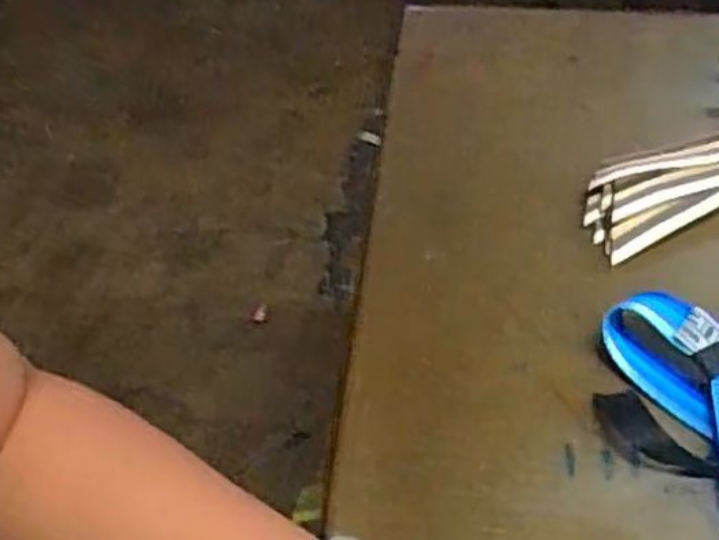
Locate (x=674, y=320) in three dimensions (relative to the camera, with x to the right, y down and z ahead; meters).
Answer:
(0.150, 0.024, 0.401)

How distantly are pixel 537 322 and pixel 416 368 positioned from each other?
0.068 metres

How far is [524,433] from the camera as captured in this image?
0.394 meters

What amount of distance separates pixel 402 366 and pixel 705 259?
18.2 centimetres

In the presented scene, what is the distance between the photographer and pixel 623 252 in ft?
1.527

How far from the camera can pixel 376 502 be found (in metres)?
0.372

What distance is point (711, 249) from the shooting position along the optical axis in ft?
1.539

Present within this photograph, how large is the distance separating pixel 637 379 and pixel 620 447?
0.043 m

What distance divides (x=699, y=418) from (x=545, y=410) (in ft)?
0.237

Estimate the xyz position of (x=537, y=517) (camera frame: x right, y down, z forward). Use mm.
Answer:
(75, 106, 361)

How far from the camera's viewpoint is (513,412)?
0.404m

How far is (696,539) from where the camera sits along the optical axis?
13.24 inches

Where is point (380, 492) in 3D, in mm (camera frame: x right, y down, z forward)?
(10, 95, 375)

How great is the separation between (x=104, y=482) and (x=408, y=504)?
4.66 inches

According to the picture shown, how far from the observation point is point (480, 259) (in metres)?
0.487

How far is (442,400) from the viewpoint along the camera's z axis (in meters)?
0.414

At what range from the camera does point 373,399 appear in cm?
41.7
